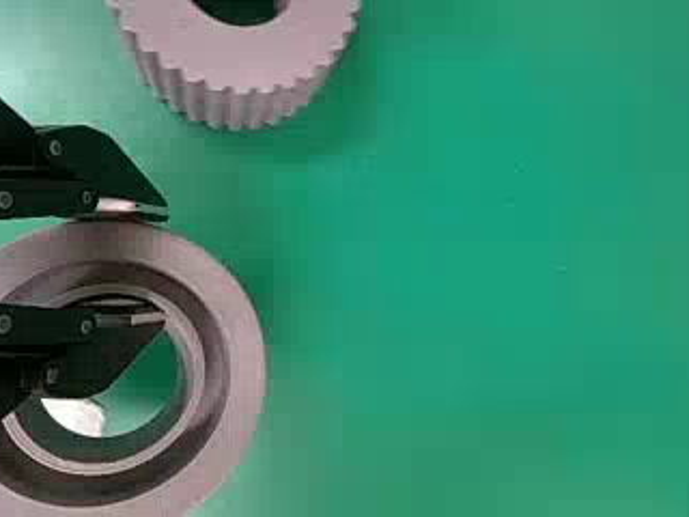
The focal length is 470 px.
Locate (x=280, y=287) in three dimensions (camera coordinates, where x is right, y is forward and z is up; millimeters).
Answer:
(-35, 258, -16)

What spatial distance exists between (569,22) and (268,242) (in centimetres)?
24.6

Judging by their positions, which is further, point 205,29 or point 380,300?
point 380,300

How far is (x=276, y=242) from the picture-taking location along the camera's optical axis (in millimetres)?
257

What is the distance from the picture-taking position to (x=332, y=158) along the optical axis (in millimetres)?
264

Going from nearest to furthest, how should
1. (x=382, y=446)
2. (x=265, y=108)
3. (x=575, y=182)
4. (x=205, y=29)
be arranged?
(x=205, y=29) → (x=265, y=108) → (x=382, y=446) → (x=575, y=182)

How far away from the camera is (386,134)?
0.271 metres

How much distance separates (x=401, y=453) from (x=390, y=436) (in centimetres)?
1.3

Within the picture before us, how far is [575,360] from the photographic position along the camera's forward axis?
0.303m

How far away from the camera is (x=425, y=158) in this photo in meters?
0.277

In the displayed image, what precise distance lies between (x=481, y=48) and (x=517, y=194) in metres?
0.094

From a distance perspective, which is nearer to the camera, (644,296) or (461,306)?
(461,306)

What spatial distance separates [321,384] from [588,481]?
196 millimetres

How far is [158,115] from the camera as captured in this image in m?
0.243

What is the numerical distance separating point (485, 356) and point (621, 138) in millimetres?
177

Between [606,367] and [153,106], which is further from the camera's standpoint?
[606,367]

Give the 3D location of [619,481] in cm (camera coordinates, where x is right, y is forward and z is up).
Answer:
(18.7, 30.9, -15.2)

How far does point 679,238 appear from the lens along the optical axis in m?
0.325

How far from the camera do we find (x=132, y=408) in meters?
0.234

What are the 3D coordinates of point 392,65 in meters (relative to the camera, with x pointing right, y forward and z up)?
(0.028, 0.272, 0.113)

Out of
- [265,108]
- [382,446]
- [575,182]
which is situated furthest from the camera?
[575,182]

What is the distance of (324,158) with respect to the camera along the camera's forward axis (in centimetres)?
26.3
